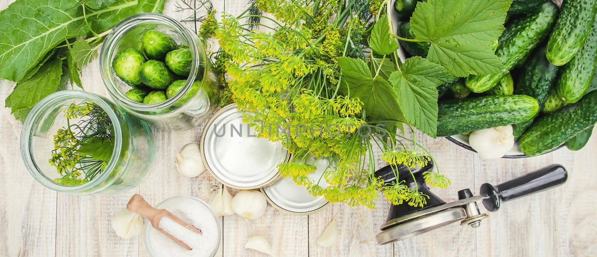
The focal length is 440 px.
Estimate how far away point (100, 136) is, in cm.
43.7
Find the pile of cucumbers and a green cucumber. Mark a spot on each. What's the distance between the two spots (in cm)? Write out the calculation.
Pile of cucumbers: pixel (155, 68), depth ≈ 38.3 cm
Green cucumber: pixel (483, 113), depth ≈ 39.9 cm
Difference across the image ≈ 29.6 cm
Depth difference = 39.9 - 38.3 = 1.6 cm
Distance = sqrt(difference across the image^2 + depth difference^2) = sqrt(29.6^2 + 1.6^2) = 29.6 cm
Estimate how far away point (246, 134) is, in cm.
49.0
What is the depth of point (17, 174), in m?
0.504
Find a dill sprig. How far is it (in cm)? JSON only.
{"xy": [76, 142], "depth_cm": 43.0}
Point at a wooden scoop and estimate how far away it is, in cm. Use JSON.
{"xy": [158, 216], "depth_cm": 44.3}
